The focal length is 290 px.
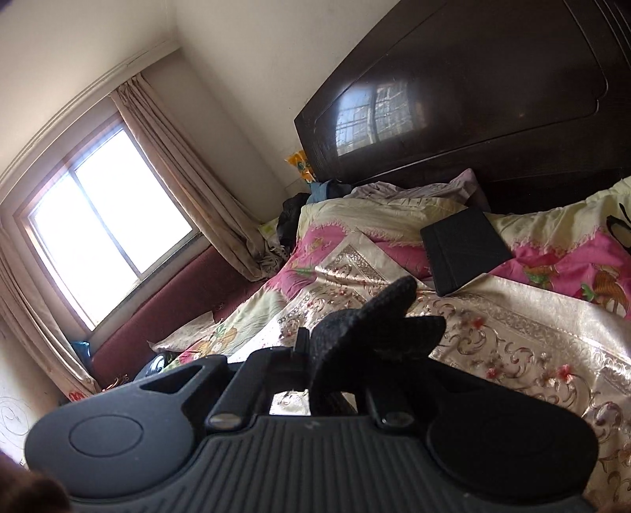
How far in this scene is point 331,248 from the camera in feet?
2.847

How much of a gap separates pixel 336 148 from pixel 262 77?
0.705 m

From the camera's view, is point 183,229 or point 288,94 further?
point 183,229

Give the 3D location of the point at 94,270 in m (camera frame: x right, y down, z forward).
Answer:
(-1.883, 0.044, 2.070)

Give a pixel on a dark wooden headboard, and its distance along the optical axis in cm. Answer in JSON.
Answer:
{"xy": [473, 90], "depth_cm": 49.4}

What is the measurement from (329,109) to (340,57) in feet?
0.777

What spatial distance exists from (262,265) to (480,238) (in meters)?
1.817

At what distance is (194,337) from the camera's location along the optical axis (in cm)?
175.0

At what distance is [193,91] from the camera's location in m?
2.033

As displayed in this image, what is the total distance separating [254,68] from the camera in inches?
54.08

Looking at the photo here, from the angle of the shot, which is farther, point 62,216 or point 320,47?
point 62,216

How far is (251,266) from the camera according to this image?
2165 mm

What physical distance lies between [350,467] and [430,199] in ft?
2.414

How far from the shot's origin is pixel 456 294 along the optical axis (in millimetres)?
457

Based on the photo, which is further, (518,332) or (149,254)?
(149,254)

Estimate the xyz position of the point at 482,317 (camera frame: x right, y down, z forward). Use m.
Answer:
(0.257, 0.078, 0.386)

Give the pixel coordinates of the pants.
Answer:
(378,319)

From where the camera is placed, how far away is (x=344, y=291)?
0.761 meters

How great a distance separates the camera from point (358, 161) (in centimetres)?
108.3
